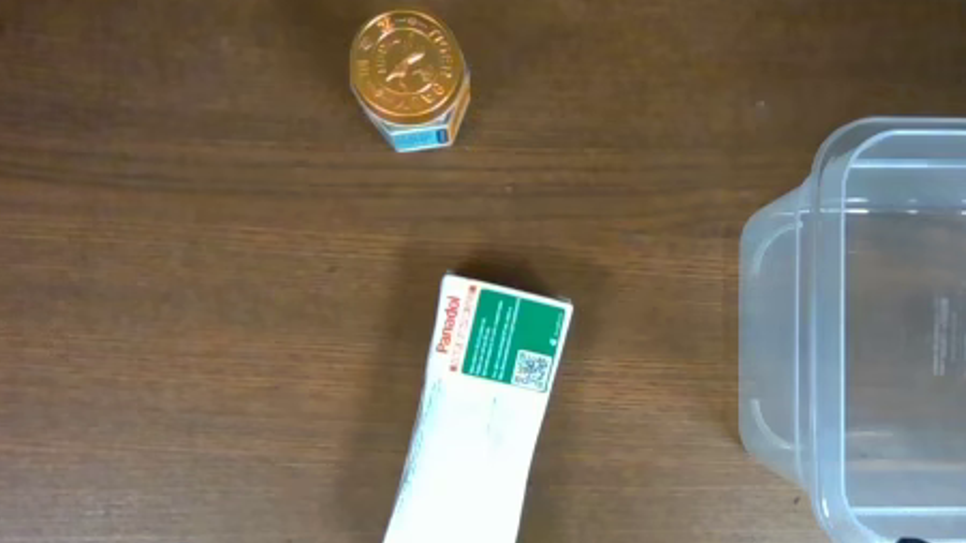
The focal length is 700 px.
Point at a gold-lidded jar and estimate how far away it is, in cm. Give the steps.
Pixel: (408, 71)
Endpoints: (410, 11), (410, 151)
Apparent size = 151 - 11 = 140 px
Real size ≈ 5.2 cm
Distance from the camera = focal length * real size / apparent size = 700 * 5.2 / 140 = 26.0 cm
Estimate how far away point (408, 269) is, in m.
0.293
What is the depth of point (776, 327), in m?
0.302
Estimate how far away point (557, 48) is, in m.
0.300
